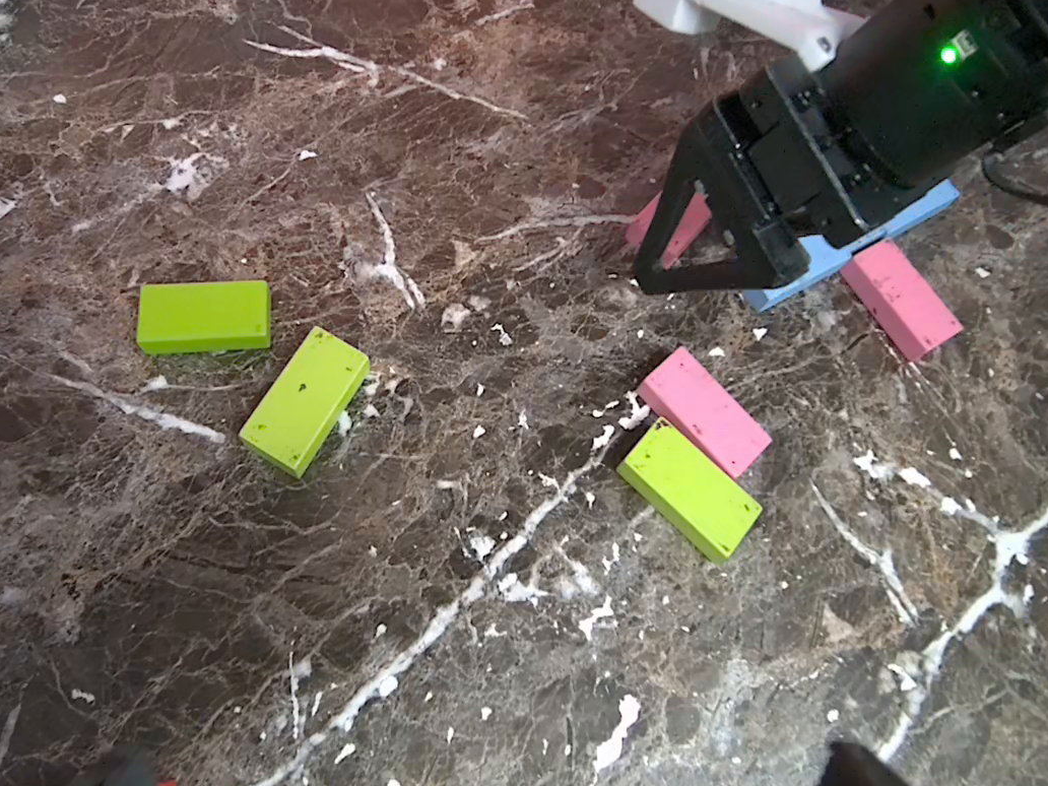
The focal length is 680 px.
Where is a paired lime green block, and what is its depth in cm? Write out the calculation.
Pixel: (206, 317)
Endpoints: (138, 320), (269, 315)
Size in pixels = sqrt((269 - 138)**2 + (320 - 315)**2) = 131 px
Actual size ~ 5.9 cm
Depth = focal length * actual size / size in pixels = 680 * 5.9 / 131 = 30.6 cm
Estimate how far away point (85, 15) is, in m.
0.398
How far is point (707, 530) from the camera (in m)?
0.306
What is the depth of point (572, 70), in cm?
42.2
